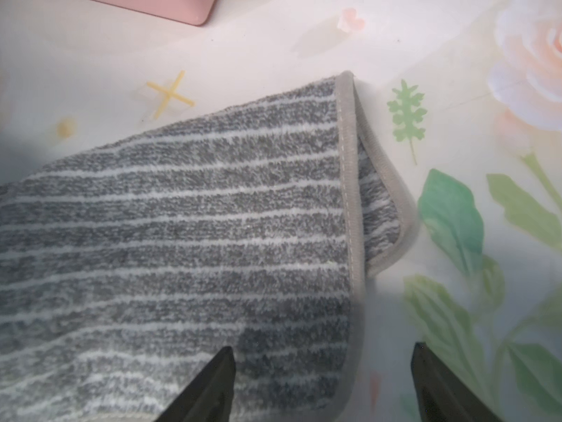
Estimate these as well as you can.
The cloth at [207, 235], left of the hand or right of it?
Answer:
Should be left.
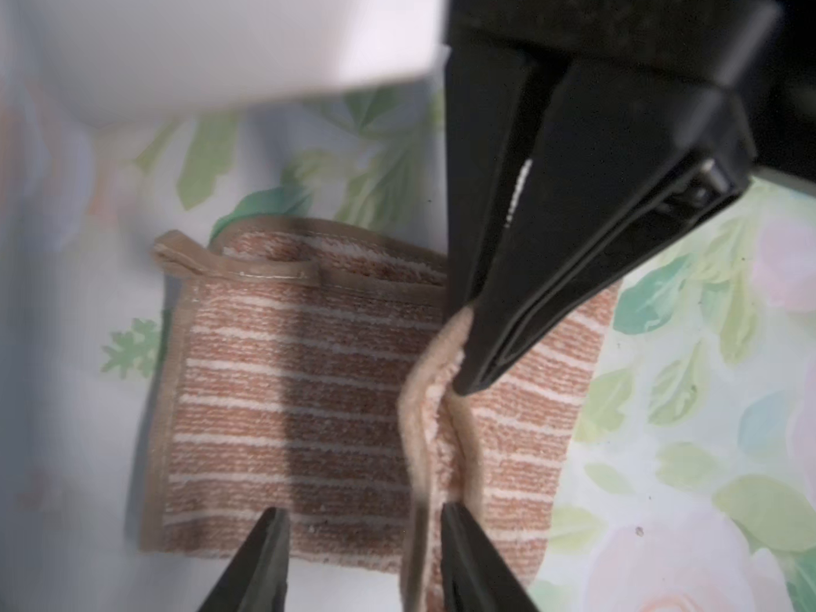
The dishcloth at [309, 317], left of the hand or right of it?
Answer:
Should be left.
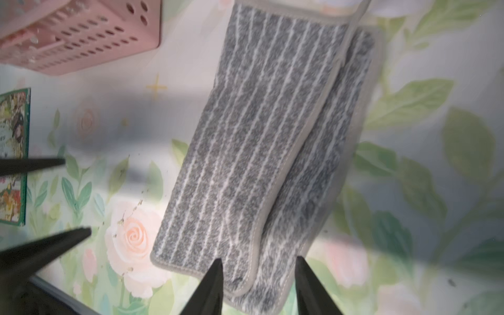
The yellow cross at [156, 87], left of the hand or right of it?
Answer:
Should be left.
